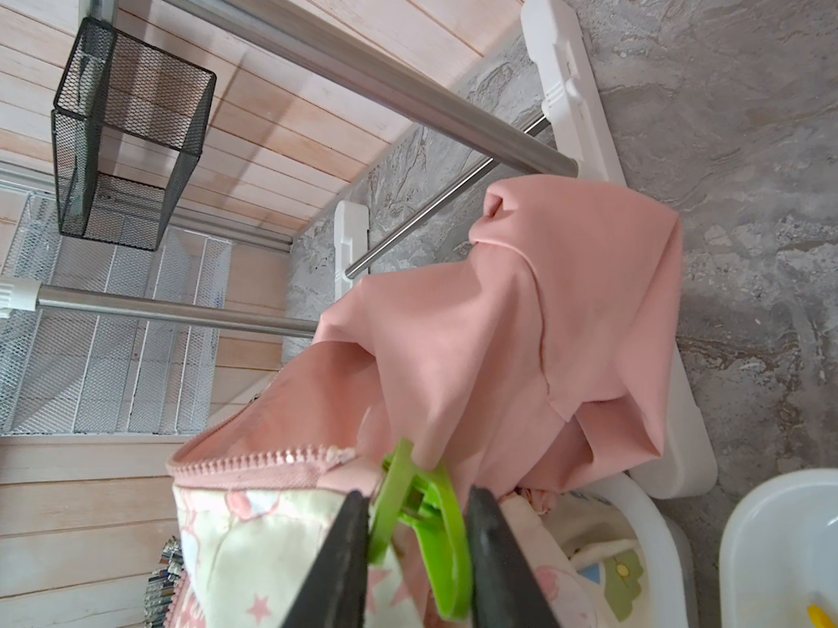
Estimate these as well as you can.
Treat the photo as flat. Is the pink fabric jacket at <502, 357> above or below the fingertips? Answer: Above
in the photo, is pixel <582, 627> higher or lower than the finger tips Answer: Lower
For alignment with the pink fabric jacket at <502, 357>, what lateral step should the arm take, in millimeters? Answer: Right: 27 mm
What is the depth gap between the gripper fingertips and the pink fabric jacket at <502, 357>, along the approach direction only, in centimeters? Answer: 6.2 cm
